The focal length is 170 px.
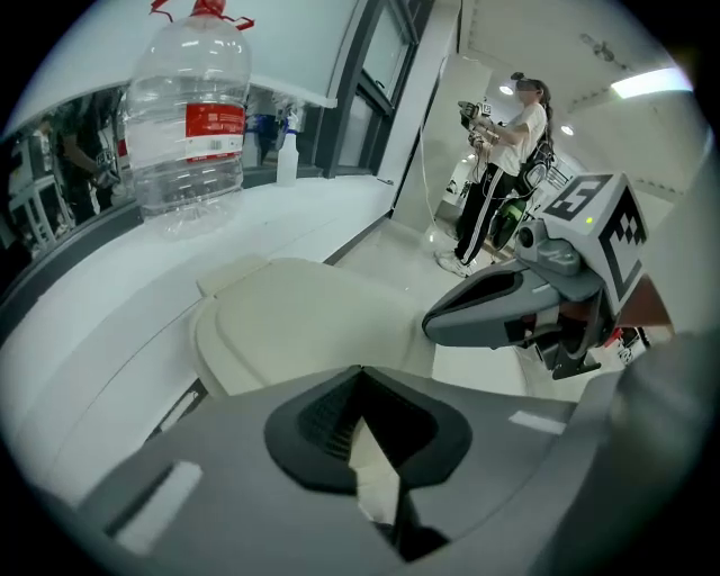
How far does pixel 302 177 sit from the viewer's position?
0.763 meters

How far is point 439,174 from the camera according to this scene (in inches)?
52.73

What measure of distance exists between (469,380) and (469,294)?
74.9cm

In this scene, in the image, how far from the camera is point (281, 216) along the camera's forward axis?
1.324 feet

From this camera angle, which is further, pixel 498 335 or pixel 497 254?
pixel 497 254

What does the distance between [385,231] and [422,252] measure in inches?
15.04

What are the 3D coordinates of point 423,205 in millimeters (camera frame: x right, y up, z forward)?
(639, 800, 1554)

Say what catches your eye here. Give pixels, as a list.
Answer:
- pale paper scrap (378,478)

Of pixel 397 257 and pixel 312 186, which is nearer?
pixel 312 186

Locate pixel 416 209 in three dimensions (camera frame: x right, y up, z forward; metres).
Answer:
(0.581, 0.768, 1.602)

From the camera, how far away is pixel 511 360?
75.5cm

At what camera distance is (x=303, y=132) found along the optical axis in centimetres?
72.3

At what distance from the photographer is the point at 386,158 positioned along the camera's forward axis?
1.458 metres

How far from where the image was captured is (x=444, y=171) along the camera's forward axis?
1.303 metres

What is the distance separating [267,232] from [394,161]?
1634 mm

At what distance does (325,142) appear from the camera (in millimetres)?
766

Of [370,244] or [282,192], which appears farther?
[370,244]

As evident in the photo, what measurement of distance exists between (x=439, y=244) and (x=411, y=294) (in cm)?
98.1
